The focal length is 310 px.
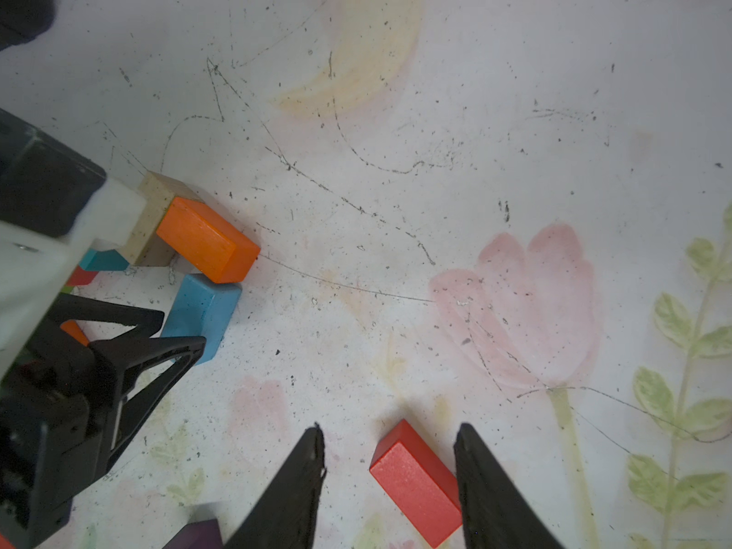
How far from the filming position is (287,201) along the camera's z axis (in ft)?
0.780

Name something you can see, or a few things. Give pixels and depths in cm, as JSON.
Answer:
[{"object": "part-built heart", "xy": [207, 241], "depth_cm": 21.9}, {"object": "red brick", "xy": [413, 479], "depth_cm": 18.7}]

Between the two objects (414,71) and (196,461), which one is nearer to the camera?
(414,71)

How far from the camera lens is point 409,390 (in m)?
0.217

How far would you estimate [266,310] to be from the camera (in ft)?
0.796

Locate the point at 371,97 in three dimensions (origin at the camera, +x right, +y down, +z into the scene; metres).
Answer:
(0.005, -0.119, 0.222)

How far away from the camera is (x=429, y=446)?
21.4 centimetres

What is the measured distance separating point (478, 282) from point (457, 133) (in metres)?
0.096

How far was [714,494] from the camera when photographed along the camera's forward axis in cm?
17.3

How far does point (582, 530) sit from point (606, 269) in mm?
156

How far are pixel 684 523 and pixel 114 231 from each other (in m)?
0.343

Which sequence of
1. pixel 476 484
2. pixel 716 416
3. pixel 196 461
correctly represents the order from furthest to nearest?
pixel 196 461 → pixel 716 416 → pixel 476 484

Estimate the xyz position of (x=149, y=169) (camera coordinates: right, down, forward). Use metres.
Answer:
(-0.178, -0.082, 0.267)

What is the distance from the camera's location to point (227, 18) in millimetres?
249

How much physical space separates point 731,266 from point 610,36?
0.494 feet

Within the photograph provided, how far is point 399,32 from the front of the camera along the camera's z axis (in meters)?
0.216

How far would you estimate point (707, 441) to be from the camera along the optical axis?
0.568 ft

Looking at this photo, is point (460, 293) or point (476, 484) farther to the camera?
point (460, 293)
